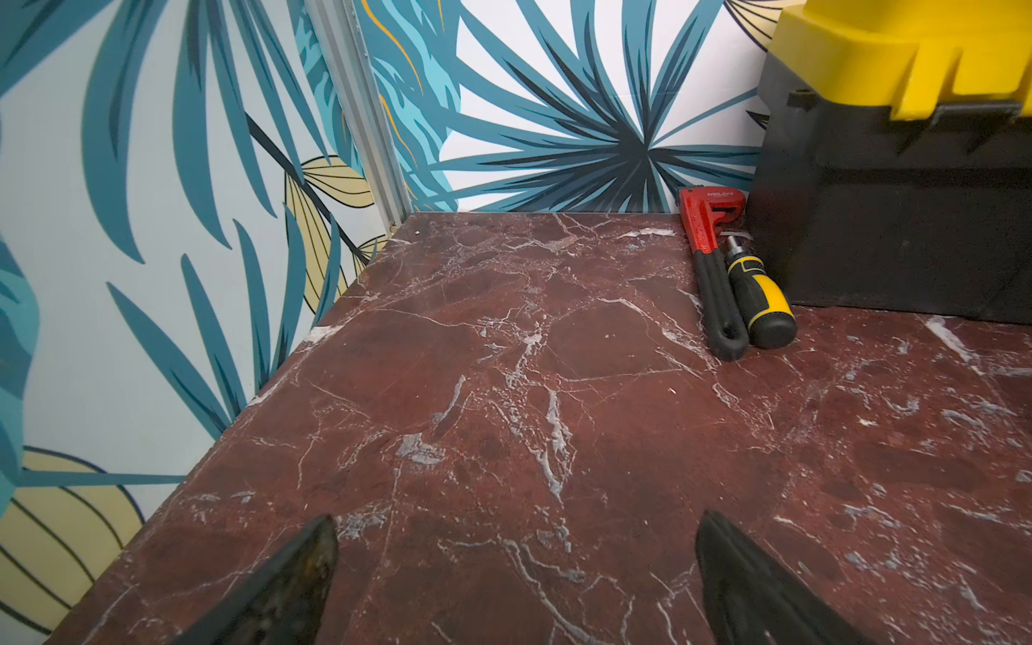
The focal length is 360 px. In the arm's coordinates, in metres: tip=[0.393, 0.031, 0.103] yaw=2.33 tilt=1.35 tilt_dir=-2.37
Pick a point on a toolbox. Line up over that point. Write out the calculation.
Toolbox: at (890, 205)
Going straight down, the gripper lands at: (528, 626)
Error right in the image ≈ 0.219 m
Error up in the image ≈ 0.160 m
Image right, in the arm's axes = (cos(yaw), sin(yaw)) = (cos(2.33), sin(2.33)) = (-0.688, 0.725)
Image up, in the arm's axes = (-sin(yaw), cos(yaw)) = (-0.725, -0.688)
Move = error right × image right + error up × image up = 0.219 × (-0.688, 0.725) + 0.160 × (-0.725, -0.688) = (-0.267, 0.049) m
Target = tip + move = (0.393, 0.031) + (-0.267, 0.049) = (0.126, 0.080) m
Distance to move = √((-0.267)² + 0.049²) = 0.271 m
Lined up before the move (within 0.02 m)? 0.271 ≥ 0.02, so no
